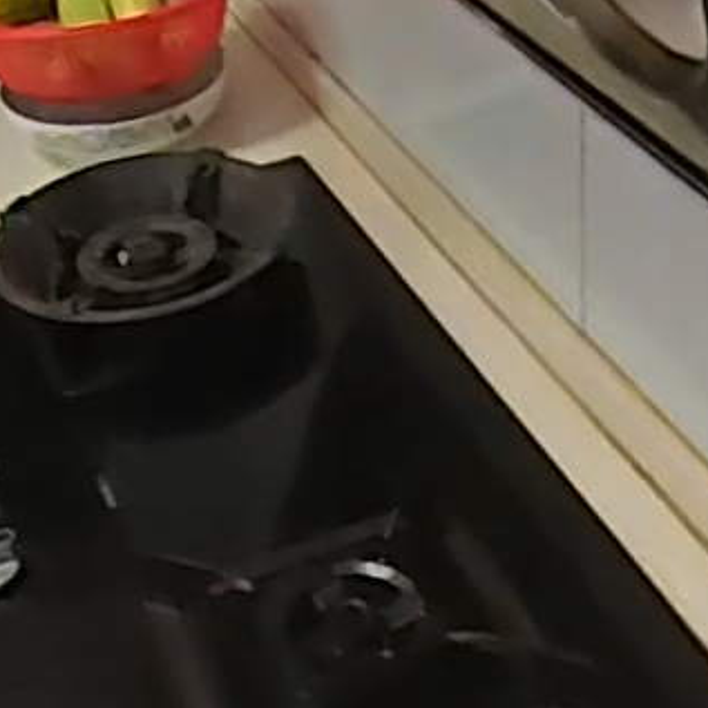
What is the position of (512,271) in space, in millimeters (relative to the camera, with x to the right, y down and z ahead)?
(124, -65, 1099)

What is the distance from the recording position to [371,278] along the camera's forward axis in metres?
1.241

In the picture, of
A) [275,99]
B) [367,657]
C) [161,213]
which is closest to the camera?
[367,657]

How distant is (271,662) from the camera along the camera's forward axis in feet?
2.683

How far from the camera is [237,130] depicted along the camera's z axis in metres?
1.475

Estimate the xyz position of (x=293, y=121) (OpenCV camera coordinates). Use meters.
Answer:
(-0.061, -0.237, 1.440)

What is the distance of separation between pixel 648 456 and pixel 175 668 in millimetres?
346

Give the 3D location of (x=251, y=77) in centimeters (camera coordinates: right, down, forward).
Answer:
(-10.6, -28.7, 146.3)

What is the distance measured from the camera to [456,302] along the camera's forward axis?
3.648 ft

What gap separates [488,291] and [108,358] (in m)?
0.296

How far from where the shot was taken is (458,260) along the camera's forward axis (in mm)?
1131

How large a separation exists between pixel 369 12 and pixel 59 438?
20.58 inches

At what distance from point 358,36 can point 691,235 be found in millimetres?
505

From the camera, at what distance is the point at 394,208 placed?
3.963ft

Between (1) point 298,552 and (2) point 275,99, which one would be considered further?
(2) point 275,99

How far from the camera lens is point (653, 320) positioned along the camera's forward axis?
1.016 metres

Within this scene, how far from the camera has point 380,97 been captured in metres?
1.390

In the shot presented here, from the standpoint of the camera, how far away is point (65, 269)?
1157mm

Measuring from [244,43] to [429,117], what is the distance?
0.233m

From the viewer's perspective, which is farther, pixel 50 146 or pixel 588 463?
pixel 50 146

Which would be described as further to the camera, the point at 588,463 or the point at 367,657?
the point at 588,463

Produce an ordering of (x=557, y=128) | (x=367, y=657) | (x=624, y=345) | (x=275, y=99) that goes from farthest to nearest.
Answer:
(x=275, y=99)
(x=557, y=128)
(x=624, y=345)
(x=367, y=657)

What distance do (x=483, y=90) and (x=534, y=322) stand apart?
333 millimetres
